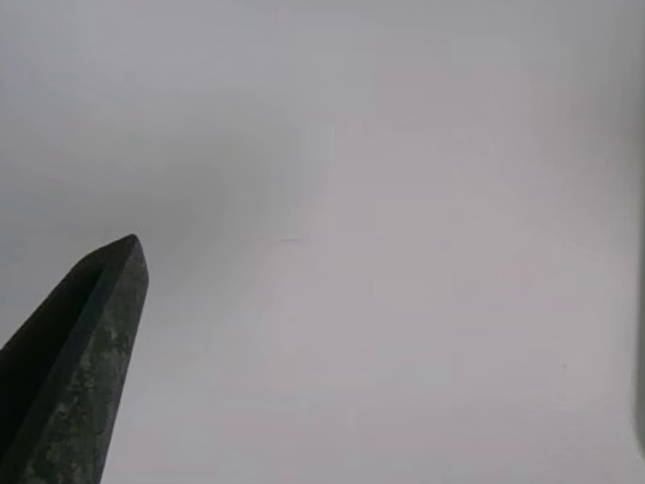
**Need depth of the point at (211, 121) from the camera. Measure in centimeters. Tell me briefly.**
The point at (211, 121) is at a depth of 30.9 cm.

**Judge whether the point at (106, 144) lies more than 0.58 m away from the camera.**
nope

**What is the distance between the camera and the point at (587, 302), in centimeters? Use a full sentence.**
In camera coordinates, the point at (587, 302) has a depth of 29.8 cm.

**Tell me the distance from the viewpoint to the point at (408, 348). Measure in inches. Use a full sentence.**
Relative to the camera, the point at (408, 348) sits at a depth of 11.6 in.

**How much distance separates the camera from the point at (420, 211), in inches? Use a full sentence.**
From the viewpoint of this photo, the point at (420, 211) is 11.9 in away.

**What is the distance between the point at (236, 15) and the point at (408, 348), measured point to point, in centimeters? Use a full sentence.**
The direct distance between the point at (236, 15) and the point at (408, 348) works out to 14.9 cm.

